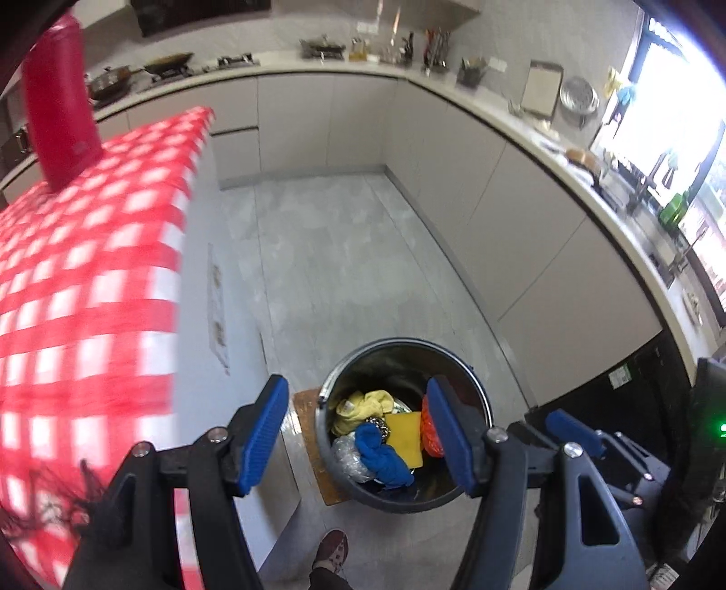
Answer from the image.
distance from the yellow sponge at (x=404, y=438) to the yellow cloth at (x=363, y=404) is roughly 9.4 cm
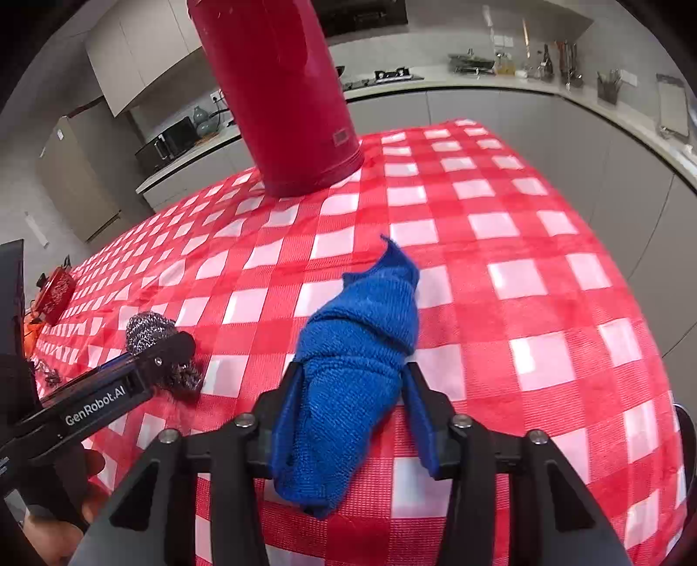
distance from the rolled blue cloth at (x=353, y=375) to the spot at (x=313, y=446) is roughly 3.4 cm
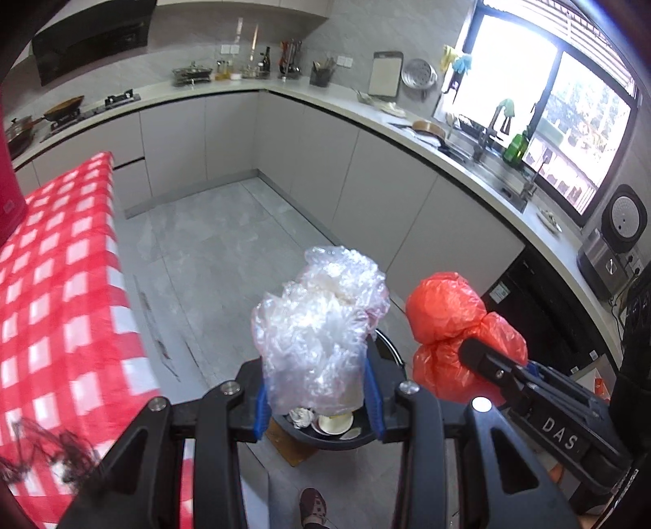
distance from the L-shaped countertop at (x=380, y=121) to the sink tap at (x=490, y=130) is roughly 61.3 cm
